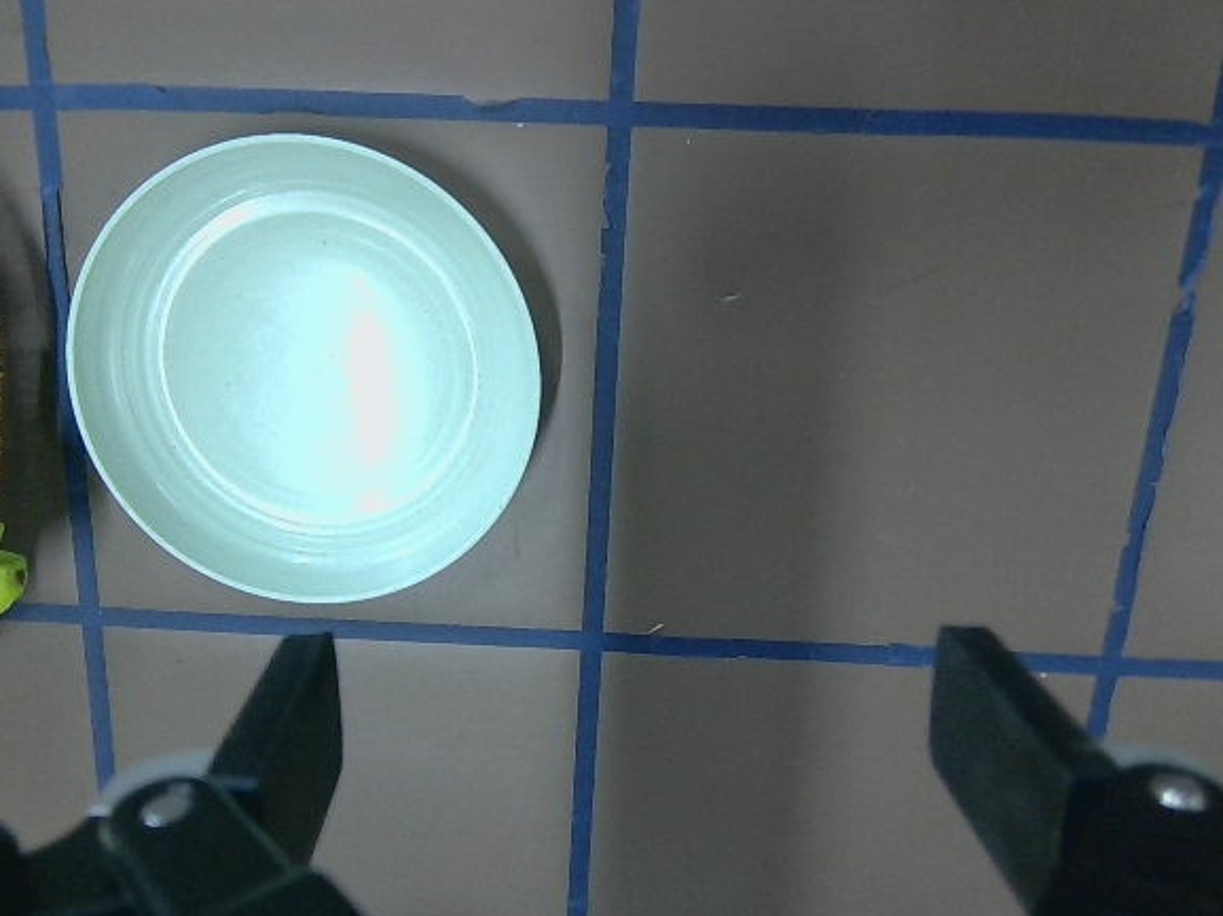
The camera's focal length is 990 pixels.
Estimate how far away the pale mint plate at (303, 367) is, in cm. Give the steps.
True span: about 19.3 cm
Edges: (68, 369), (538, 369)
Span in pixels = 538 - 68 = 470 px
Distance = focal length * true span / span in pixels = 990 * 19.3 / 470 = 40.7 cm
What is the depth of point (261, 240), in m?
0.408
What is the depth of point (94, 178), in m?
0.413
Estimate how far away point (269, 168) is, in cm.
39.1
